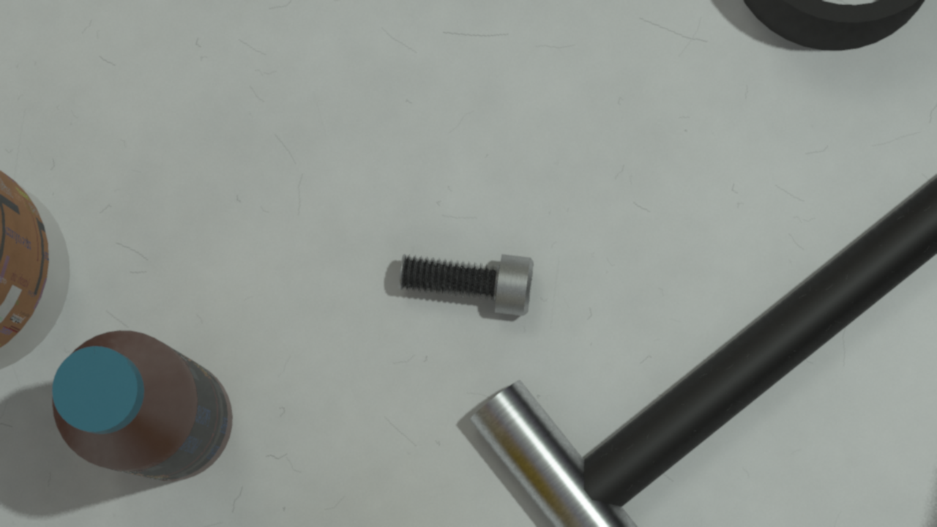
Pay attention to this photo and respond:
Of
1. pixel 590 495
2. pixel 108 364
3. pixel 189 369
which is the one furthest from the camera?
pixel 590 495

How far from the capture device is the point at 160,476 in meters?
0.838

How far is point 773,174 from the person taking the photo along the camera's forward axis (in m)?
0.894

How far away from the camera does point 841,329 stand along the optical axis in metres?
0.870

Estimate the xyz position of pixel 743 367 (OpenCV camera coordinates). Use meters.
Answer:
(0.113, 0.043, 0.858)

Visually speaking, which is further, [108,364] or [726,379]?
[726,379]

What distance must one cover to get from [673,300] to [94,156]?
0.257m

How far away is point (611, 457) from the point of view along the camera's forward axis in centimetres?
85.5

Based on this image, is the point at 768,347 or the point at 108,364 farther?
the point at 768,347

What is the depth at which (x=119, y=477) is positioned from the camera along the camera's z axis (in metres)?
0.884

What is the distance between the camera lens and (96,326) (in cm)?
89.4

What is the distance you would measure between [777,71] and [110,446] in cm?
33.5

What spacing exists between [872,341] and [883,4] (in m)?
0.142

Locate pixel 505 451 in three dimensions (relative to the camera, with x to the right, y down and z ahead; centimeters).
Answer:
(1.5, 7.8, 85.9)

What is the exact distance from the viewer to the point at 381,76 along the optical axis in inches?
35.65

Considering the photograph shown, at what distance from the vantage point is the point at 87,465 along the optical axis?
0.885 metres
